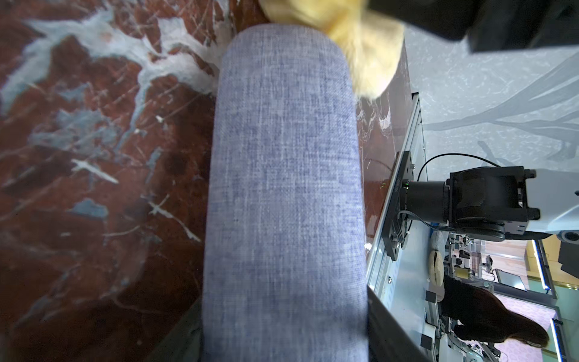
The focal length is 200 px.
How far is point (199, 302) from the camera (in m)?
0.080
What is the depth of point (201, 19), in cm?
9.4
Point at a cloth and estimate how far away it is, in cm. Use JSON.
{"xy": [284, 308], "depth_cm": 6.6}
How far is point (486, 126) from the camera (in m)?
0.506
